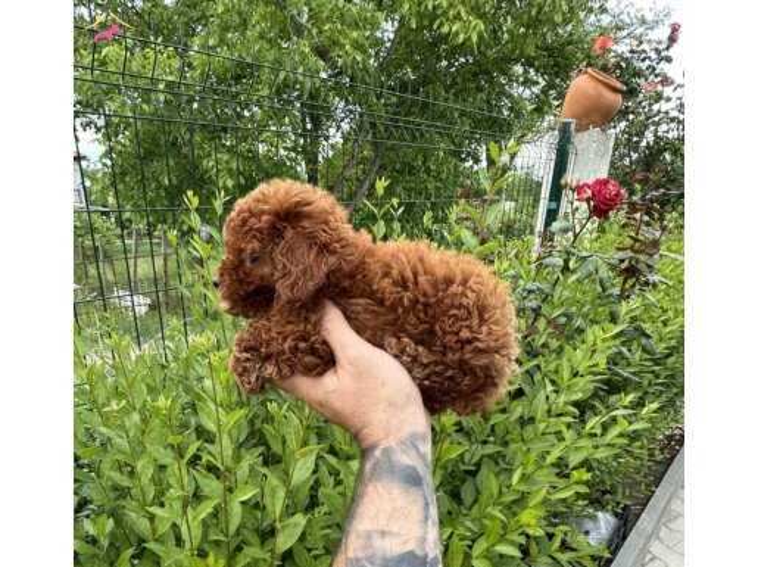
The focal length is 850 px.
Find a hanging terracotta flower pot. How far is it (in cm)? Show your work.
Pixel: (592, 99)
Opposite edges: (573, 118), (613, 78)
Span in pixels = √((613 − 573)² + (118 − 78)²) = 57 px
Actual span ≈ 24.0 cm
Depth = focal length × actual span ÷ span in pixels = 850 × 24.0 ÷ 57 = 357.9 cm
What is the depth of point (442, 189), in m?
3.323
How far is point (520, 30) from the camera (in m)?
4.797
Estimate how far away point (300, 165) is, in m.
2.653
